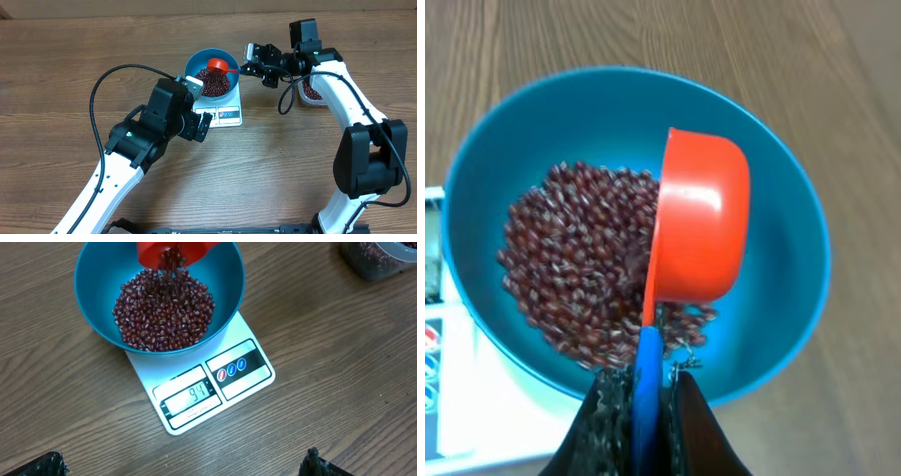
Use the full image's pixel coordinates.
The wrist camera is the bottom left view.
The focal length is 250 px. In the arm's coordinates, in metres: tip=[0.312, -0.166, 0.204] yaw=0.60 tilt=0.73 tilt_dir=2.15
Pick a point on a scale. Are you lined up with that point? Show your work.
Scale: at (204, 395)
Spot straight below the gripper: (181, 455)
Error right in the image ≈ 0.026 m
Error up in the image ≈ 0.070 m
Image right, in the arm's axes = (cos(yaw), sin(yaw)) = (cos(0.60), sin(0.60)) = (0.825, 0.565)
Image up, in the arm's axes = (-sin(yaw), cos(yaw)) = (-0.565, 0.825)
Move = error right × image right + error up × image up = 0.026 × (0.825, 0.565) + 0.070 × (-0.565, 0.825) = (-0.018, 0.072) m
Goal = tip + move = (0.312, -0.166) + (-0.018, 0.072) = (0.294, -0.094) m
Distance to move = √((-0.018)² + 0.072²) = 0.074 m
Lined up (within 0.02 m)? 0.074 ≥ 0.02, so no
